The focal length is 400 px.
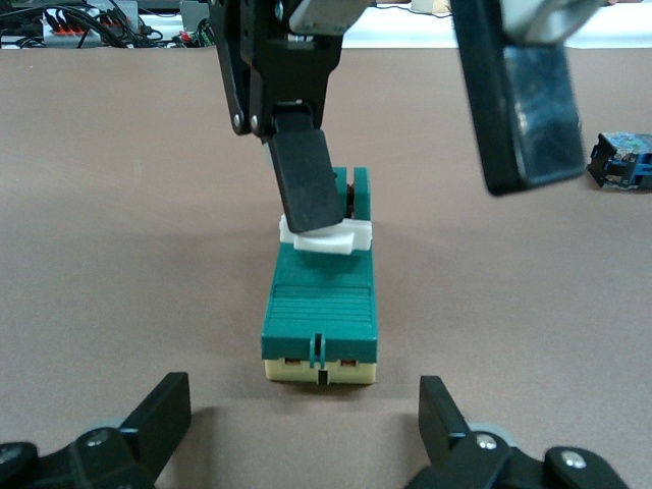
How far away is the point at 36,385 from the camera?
6.34 inches

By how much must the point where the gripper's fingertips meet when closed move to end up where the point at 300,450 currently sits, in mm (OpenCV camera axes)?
(0, 10, -23)

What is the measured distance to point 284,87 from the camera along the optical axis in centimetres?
15.4

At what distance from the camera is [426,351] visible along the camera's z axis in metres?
0.17

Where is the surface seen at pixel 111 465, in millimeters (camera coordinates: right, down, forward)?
(-53, 53, 96)

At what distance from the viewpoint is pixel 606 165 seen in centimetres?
29.0

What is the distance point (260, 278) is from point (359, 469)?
0.357 feet

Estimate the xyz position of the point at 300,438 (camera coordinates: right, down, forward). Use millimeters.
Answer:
(-11, 70, 145)

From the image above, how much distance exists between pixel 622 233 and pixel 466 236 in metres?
0.10

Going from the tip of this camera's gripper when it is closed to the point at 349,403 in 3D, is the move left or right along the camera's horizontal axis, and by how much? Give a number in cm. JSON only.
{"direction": "right", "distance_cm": 1.9}

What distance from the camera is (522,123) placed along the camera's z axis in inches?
3.84

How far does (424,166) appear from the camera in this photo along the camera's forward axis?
31.9 cm

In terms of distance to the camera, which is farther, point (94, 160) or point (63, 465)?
point (94, 160)

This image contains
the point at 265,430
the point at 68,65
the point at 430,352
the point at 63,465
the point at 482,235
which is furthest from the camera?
the point at 68,65

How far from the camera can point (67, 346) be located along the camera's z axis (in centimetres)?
17.7

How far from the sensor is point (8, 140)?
0.36 meters

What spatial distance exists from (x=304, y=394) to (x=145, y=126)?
0.33 metres

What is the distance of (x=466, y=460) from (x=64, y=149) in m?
0.39

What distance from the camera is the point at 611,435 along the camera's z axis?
0.15m

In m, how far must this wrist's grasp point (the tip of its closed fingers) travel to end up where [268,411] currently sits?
0.02

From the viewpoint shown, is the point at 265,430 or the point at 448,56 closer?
the point at 265,430

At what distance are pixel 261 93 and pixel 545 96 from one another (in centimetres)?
9.9

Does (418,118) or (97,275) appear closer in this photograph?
(97,275)

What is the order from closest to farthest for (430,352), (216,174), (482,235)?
(430,352), (482,235), (216,174)

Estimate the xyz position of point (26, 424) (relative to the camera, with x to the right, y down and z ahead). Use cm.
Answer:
(-11.4, 6.6, 14.8)

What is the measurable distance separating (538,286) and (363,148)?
0.19 meters

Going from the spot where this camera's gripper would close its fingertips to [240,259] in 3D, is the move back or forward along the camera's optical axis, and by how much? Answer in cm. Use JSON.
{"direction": "forward", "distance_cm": 6.2}
